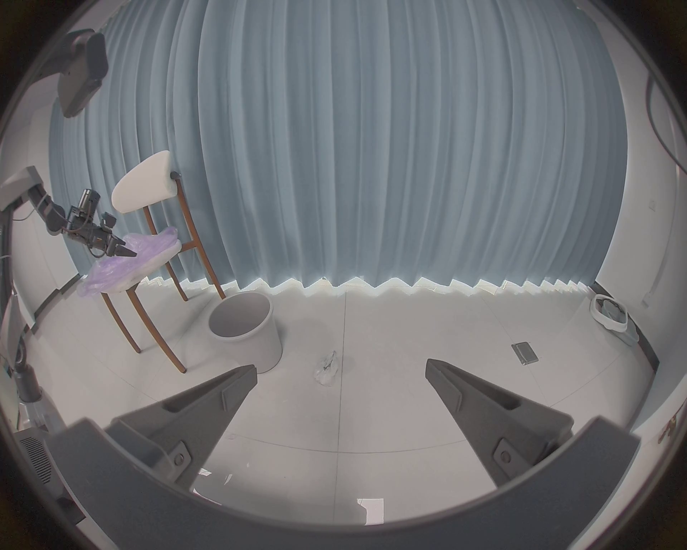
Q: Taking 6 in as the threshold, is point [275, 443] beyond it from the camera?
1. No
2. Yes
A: 2.
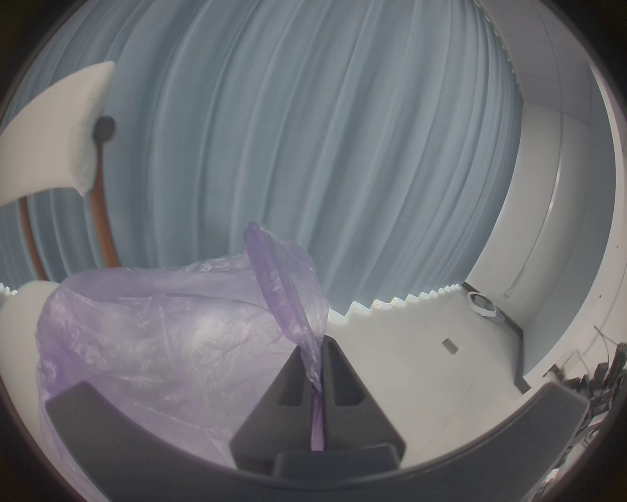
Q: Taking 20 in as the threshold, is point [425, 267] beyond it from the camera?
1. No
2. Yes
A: 2.
